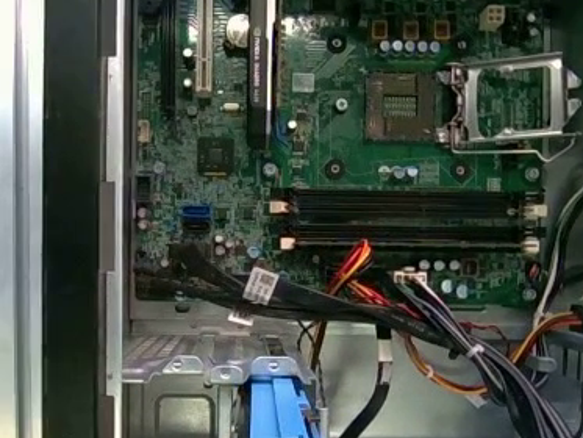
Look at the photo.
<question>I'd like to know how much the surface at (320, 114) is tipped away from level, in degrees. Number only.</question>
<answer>0</answer>
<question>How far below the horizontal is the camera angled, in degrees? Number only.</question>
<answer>84</answer>
